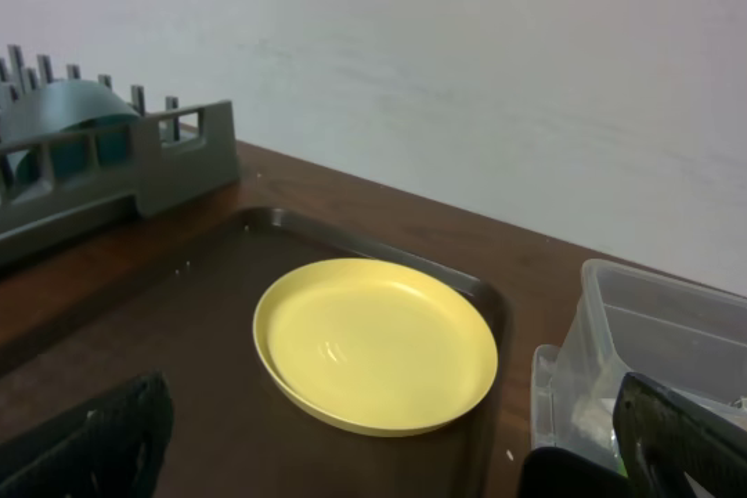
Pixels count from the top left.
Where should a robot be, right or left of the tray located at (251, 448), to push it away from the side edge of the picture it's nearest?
left
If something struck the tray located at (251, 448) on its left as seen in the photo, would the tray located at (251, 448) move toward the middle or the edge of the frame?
the middle
